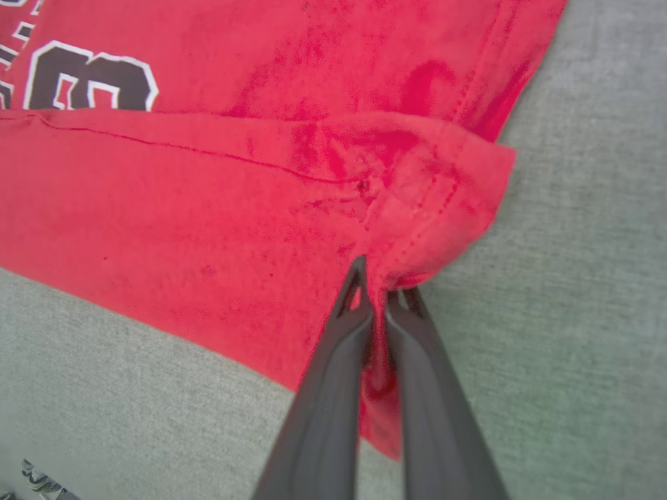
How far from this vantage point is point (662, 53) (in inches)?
3.11

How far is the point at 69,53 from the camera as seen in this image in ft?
0.530

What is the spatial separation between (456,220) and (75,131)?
0.166m

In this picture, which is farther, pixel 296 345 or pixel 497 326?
pixel 296 345

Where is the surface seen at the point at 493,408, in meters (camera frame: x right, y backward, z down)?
(0.047, -0.098, 0.047)

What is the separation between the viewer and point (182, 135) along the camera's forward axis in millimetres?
135

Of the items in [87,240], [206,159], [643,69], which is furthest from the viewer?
[87,240]

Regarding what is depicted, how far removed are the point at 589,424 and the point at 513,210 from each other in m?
0.064

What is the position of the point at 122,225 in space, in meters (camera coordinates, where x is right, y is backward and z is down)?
(-0.085, -0.147, -0.010)

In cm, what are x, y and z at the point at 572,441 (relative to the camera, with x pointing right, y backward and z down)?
(6.8, -8.9, 5.5)

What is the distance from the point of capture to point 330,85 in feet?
0.374

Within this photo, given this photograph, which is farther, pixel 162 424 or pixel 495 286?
pixel 162 424

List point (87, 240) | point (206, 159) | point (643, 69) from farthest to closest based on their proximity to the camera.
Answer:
point (87, 240), point (206, 159), point (643, 69)

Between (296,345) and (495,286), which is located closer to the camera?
(495,286)

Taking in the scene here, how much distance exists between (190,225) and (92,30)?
103 mm

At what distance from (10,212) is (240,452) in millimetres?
156

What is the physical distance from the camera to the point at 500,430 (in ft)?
0.318

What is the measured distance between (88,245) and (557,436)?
188mm

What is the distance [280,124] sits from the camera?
118 mm

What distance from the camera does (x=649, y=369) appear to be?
0.267 feet

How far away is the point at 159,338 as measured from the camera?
0.482ft

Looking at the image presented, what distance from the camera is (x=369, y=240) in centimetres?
10.6

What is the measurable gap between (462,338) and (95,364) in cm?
16.2
